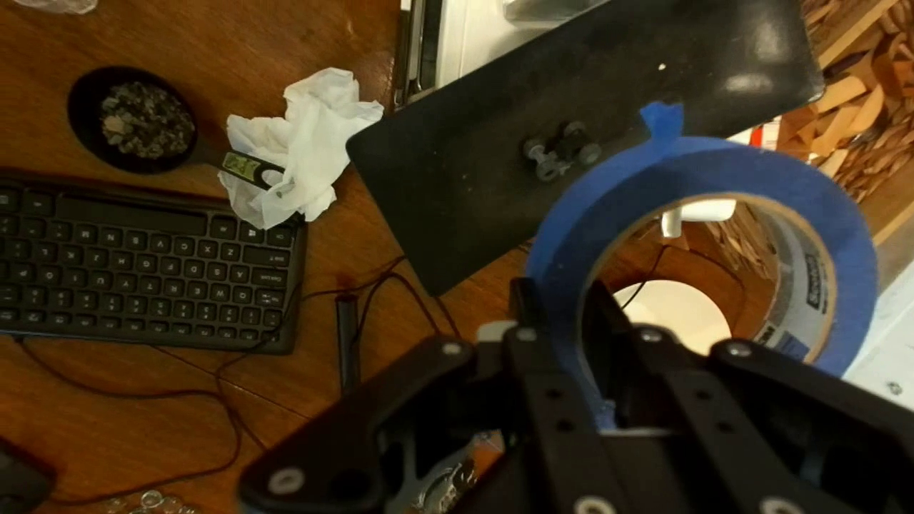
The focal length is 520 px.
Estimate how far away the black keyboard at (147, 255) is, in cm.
46.1
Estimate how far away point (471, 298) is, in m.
0.55
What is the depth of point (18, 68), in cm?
42.1
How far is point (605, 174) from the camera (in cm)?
15.2
